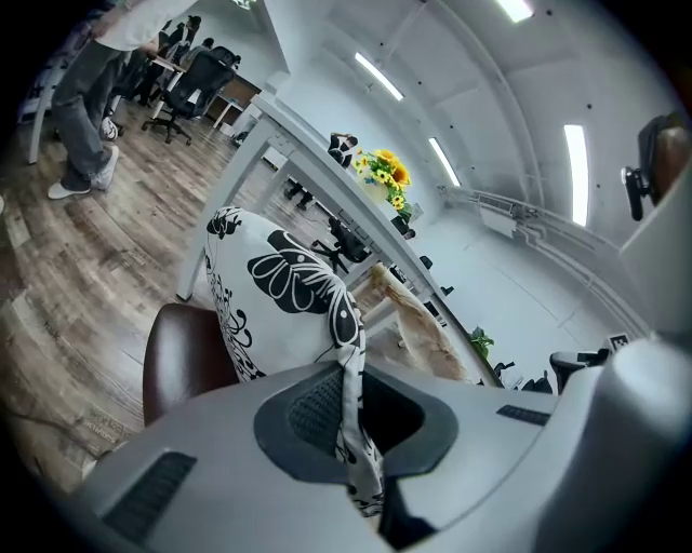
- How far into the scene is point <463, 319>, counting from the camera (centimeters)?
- 262 cm
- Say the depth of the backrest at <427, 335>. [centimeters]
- 29 cm
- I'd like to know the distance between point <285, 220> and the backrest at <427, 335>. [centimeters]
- 208 cm
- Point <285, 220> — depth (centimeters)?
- 194 cm
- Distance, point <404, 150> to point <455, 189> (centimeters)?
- 165 cm
